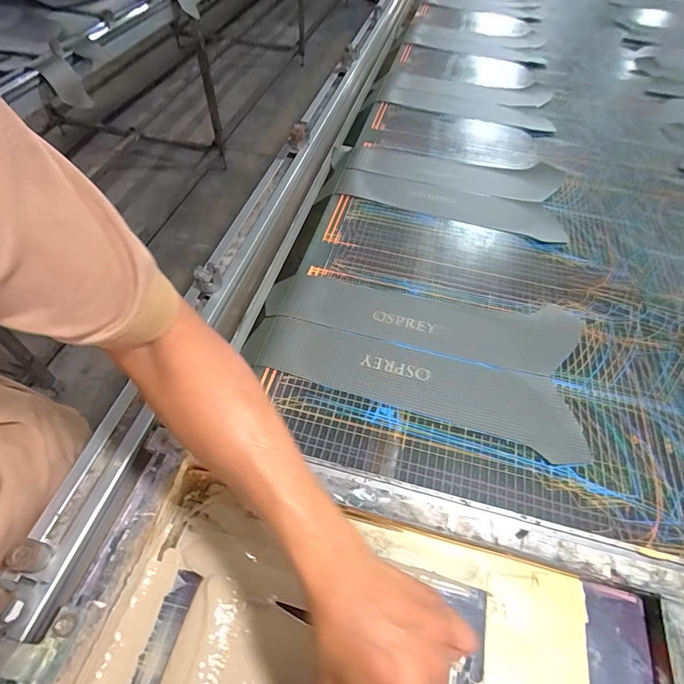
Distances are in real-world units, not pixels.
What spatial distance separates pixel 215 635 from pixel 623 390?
0.550 meters

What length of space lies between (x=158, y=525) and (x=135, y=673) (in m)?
0.116

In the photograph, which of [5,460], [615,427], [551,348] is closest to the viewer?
[5,460]

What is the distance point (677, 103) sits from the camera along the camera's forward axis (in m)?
1.122

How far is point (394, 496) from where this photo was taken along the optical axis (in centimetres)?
42.3

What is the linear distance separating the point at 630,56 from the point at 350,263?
148.7 cm

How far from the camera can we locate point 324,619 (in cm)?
26.0

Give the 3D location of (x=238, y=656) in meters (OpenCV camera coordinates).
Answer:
(-0.091, 0.276, 0.361)

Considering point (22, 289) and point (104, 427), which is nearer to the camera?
point (22, 289)

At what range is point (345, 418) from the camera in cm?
50.2

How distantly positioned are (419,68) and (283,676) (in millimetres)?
1318

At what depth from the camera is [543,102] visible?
3.455ft

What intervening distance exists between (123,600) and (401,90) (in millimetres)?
1112

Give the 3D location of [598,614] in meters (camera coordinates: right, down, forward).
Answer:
(0.243, 0.259, 0.390)

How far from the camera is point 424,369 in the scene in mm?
546

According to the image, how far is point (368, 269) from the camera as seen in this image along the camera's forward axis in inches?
25.81

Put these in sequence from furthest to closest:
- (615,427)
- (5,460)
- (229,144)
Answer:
1. (229,144)
2. (615,427)
3. (5,460)

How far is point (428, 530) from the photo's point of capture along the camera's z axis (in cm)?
40.8

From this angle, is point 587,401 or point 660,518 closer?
point 660,518

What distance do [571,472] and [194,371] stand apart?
43.0 cm

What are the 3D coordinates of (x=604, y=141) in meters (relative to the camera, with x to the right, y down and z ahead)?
(0.593, -0.454, 0.929)

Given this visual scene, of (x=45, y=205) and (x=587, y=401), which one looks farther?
(x=587, y=401)

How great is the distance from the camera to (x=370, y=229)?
28.00 inches
